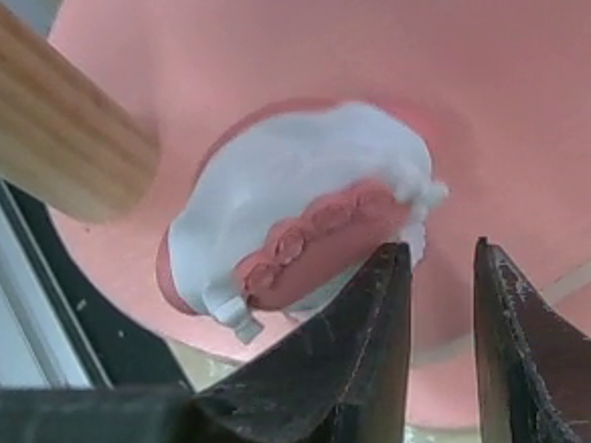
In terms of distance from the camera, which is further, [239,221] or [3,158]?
[3,158]

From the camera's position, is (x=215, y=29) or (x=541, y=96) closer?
(x=541, y=96)

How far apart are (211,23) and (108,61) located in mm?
32

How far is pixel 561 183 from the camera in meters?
0.177

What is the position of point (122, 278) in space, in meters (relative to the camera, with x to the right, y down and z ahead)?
(-0.042, 0.014, 0.210)

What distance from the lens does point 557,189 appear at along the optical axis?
0.582 feet

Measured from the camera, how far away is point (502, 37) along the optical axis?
195 mm

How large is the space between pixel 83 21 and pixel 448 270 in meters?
0.135

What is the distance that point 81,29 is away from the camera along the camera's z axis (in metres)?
0.244

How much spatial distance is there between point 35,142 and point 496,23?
0.368 ft

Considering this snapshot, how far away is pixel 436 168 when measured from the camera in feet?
0.620

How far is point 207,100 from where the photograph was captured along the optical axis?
0.220 metres

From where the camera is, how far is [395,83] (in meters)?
0.201

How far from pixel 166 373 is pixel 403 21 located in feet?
0.879

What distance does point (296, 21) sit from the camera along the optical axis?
219 millimetres

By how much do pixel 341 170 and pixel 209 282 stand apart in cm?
3.3

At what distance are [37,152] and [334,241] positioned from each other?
74mm

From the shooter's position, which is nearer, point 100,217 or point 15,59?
point 15,59

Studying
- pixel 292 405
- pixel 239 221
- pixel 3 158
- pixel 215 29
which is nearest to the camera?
pixel 292 405

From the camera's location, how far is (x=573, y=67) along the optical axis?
0.609 feet

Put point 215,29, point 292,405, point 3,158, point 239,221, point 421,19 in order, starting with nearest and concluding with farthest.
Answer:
point 292,405 → point 239,221 → point 3,158 → point 421,19 → point 215,29

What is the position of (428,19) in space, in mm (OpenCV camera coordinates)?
(35, -53, 205)

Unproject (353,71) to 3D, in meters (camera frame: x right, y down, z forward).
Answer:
(0.015, -0.039, 0.207)
